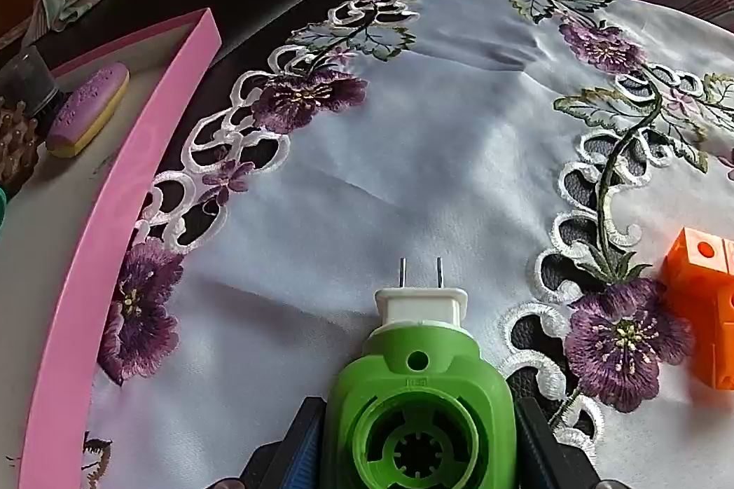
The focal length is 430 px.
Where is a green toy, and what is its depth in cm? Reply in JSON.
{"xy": [418, 487], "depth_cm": 8.7}
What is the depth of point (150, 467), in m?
0.112
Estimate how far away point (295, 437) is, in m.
0.094
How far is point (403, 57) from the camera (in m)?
0.218
